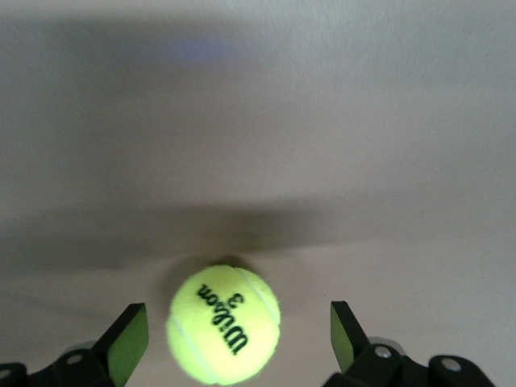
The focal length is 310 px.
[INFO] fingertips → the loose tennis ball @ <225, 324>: 0.012 m.
